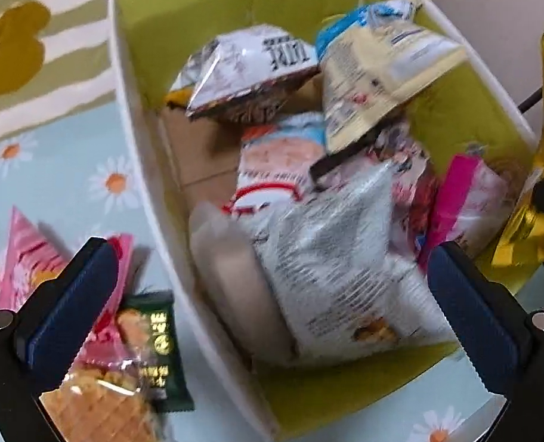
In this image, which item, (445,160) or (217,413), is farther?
(445,160)

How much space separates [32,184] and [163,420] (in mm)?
241

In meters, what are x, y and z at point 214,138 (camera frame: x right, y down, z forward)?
(-0.053, -0.075, 0.329)

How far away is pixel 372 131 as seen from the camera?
0.25 metres

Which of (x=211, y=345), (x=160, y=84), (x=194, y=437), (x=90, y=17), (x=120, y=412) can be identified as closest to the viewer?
(x=211, y=345)

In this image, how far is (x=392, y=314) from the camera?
17.7cm

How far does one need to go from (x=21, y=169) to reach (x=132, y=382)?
0.755 ft

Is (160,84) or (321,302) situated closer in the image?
(321,302)

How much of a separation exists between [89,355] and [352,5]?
38.9 centimetres

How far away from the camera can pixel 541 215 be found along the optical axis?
13.9 centimetres

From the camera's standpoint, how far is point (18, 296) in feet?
0.68

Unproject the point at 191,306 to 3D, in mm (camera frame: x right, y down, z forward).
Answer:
(-39, 43, 173)

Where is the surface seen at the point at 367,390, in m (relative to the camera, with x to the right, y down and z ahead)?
(0.050, 0.096, 0.183)

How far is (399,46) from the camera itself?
0.21 metres

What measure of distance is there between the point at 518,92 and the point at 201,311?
83.5 centimetres

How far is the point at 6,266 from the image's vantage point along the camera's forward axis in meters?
0.23

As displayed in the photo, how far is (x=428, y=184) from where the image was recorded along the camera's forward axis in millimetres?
247

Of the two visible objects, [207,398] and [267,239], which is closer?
[267,239]

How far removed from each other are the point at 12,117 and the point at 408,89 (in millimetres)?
612

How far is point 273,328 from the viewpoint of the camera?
18.6 cm

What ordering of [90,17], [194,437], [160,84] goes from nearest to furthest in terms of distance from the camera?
[194,437]
[160,84]
[90,17]

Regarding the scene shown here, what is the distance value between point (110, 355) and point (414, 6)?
366 millimetres

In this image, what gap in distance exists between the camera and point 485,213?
0.22 m
